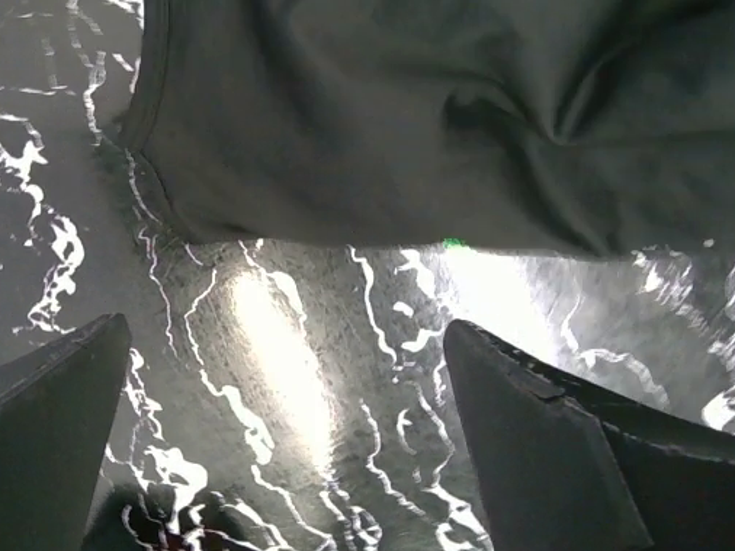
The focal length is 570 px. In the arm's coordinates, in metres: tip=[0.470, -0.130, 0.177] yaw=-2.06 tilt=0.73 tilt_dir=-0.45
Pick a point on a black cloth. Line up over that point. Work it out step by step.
Black cloth: at (526, 77)
Spot straight below the gripper: (300, 255)
Gap right in the picture ≈ 0.113 m
Gap up in the picture ≈ 0.094 m
Picture right, in the arm's axes = (cos(yaw), sin(yaw)) = (cos(-2.06), sin(-2.06)) = (-0.470, -0.883)
Picture up, in the arm's axes = (-sin(yaw), cos(yaw)) = (0.883, -0.470)
Move = gap right × picture right + gap up × picture up = 0.113 × (-0.470, -0.883) + 0.094 × (0.883, -0.470) = (0.030, -0.144) m
Goal = tip + move = (0.470, -0.130) + (0.030, -0.144) = (0.500, -0.274) m
Length of the move = √(0.030² + (-0.144)²) = 0.147 m
Lined up before the move (within 0.02 m)? 0.147 ≥ 0.02, so no
